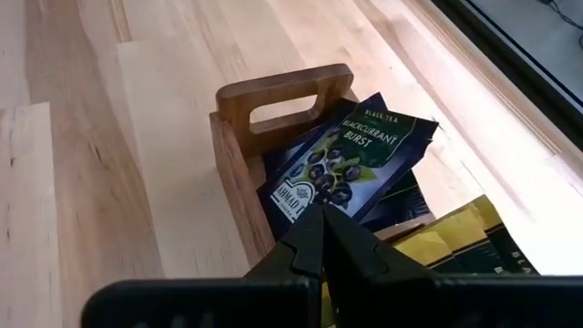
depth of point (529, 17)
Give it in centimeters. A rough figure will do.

215 cm.

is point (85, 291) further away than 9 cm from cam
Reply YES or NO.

YES.

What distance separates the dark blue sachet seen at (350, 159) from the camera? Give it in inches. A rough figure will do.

5 in.

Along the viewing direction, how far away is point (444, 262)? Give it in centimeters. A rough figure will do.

11 cm.

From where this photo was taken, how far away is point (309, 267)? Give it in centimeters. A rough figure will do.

6 cm.

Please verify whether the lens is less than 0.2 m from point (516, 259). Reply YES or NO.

YES.

